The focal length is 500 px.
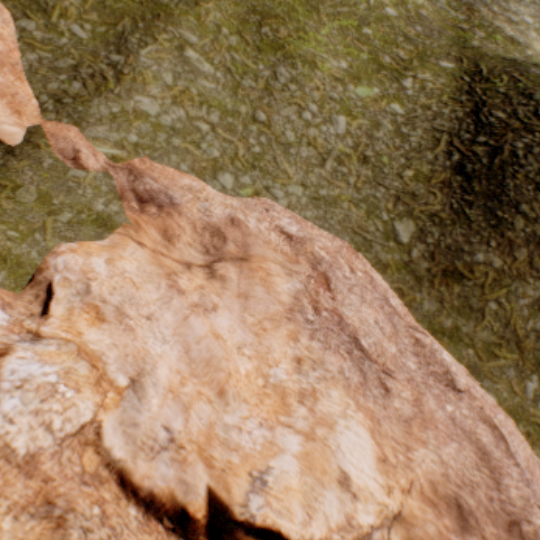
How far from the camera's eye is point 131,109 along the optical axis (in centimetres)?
2419

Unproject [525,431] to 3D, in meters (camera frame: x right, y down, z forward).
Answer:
(12.02, 7.43, 25.33)

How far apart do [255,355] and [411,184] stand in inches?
601

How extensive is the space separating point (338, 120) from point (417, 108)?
6163mm

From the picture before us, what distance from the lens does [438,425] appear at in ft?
69.8

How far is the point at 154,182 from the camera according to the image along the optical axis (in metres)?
22.7

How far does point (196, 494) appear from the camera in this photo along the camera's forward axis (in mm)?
16275

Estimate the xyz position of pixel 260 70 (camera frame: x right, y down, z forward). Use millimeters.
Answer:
(-574, -12172, 28925)

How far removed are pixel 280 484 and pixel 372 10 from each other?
34315 millimetres

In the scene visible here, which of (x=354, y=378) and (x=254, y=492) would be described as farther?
(x=354, y=378)

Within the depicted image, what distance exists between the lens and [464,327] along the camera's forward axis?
26110 mm

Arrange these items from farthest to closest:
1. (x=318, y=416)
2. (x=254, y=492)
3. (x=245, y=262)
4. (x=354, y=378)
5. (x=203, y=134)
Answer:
(x=203, y=134) > (x=245, y=262) > (x=354, y=378) > (x=318, y=416) > (x=254, y=492)

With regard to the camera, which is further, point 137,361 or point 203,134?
point 203,134

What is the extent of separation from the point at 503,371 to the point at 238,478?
50.9ft

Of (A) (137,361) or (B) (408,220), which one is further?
(B) (408,220)

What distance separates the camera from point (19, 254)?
1940cm

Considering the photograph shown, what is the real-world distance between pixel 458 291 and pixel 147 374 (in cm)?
1691

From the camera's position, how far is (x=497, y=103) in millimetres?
31639

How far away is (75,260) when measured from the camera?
19802mm

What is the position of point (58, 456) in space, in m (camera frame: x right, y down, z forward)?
(-6.11, 5.25, 15.03)

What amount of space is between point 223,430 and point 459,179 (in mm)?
20168

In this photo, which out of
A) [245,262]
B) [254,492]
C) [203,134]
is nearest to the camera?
[254,492]

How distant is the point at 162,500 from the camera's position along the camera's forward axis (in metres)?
16.0
